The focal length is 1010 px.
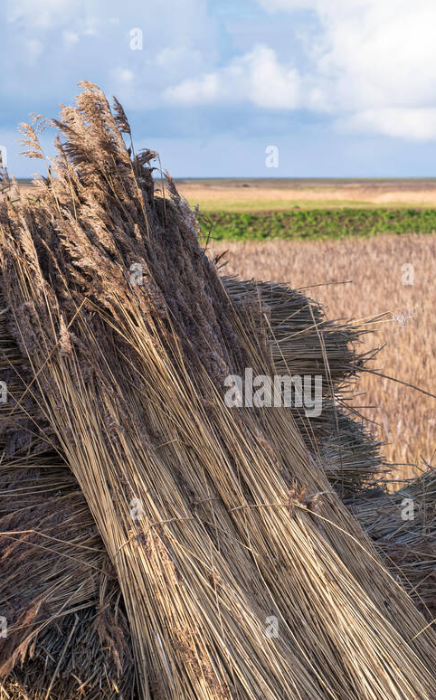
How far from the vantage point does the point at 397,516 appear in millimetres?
3774

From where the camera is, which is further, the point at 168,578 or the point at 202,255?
the point at 202,255

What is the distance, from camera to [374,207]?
199ft

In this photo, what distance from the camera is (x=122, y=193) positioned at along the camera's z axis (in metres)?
3.12

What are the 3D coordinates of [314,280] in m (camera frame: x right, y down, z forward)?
(1.48, -1.06, 15.54)

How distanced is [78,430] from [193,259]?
0.67m

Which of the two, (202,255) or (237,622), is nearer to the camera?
(237,622)

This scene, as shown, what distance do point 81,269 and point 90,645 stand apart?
1113 mm

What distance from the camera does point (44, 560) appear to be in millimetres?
2751

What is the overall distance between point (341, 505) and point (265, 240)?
28451 millimetres

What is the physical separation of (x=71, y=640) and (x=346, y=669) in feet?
2.48

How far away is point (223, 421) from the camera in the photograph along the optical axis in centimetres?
294

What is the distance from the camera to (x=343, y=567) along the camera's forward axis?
278cm

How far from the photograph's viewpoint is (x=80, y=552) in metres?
2.83

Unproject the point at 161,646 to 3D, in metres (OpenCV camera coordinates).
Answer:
(-0.15, 0.79, 2.65)

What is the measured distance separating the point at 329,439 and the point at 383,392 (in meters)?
4.76

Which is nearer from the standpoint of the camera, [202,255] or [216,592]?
[216,592]

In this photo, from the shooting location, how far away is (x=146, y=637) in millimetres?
2676

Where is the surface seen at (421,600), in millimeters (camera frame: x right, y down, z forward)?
(638, 785, 3084)

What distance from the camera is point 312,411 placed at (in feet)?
11.3

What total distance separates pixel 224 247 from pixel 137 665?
20.1 metres
